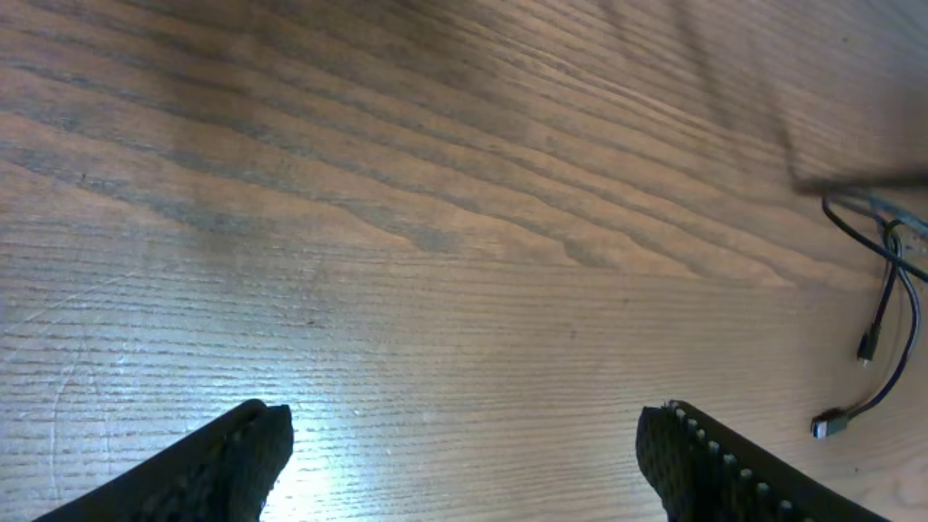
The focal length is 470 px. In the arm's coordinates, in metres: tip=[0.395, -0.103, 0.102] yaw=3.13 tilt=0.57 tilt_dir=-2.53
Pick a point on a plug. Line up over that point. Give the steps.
Plug: pixel (830, 422)
Going straight down, the gripper lands at: (340, 309)
Offset right in the picture ≈ 0.384 m
Offset up in the picture ≈ -0.133 m
Picture right, in the arm's axes = (cos(yaw), sin(yaw)) = (cos(3.13), sin(3.13)) = (-1.000, 0.012)
Picture up, in the arm's axes = (-sin(yaw), cos(yaw)) = (-0.012, -1.000)
Move = offset right × picture right + offset up × picture up = 0.384 × (-1.000, 0.012) + (-0.133) × (-0.012, -1.000) = (-0.382, 0.138) m
New position = tip + move = (0.395, -0.103) + (-0.382, 0.138) = (0.013, 0.035) m
Length of the move = √((-0.382)² + 0.138²) = 0.406 m
Already lined up (within 0.02 m)? 0.406 ≥ 0.02, so no
